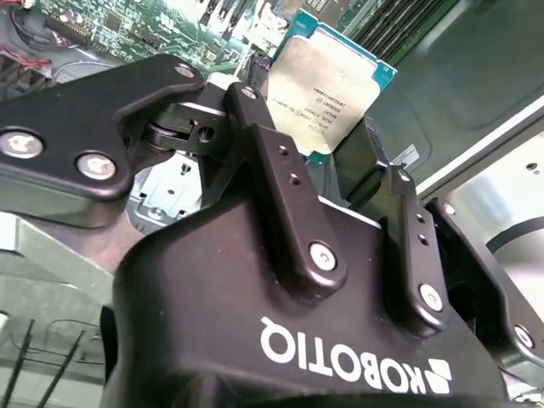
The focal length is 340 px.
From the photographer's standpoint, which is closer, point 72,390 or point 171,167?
point 171,167

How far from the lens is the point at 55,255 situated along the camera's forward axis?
0.062 m

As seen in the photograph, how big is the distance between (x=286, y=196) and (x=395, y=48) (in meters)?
0.276

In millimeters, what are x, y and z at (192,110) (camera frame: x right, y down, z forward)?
(-22, -26, 94)

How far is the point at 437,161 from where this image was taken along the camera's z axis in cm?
20.9

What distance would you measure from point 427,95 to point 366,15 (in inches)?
3.28

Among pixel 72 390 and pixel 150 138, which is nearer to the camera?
pixel 150 138

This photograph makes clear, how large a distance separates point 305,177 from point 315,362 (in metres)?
0.039

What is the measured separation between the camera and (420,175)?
216 mm

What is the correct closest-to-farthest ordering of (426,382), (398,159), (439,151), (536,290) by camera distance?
(426,382) → (439,151) → (398,159) → (536,290)

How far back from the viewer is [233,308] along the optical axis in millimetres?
54

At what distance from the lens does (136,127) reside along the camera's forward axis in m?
0.084

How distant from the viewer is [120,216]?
67mm

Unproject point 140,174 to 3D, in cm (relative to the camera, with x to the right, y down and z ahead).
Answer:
(-12.6, -2.7, 32.4)

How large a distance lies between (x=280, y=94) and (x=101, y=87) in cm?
6.8

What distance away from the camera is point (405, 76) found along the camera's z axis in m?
0.287

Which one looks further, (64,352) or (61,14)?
(64,352)

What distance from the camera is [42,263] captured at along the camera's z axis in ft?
0.213

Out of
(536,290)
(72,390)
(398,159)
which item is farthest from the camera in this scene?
(72,390)

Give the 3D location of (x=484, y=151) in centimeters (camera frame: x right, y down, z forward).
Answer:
(11.7, -2.8, 18.4)

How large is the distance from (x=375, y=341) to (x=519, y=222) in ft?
1.168

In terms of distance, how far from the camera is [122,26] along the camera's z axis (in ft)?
0.935

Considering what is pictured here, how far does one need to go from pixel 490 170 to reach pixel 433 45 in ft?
0.575
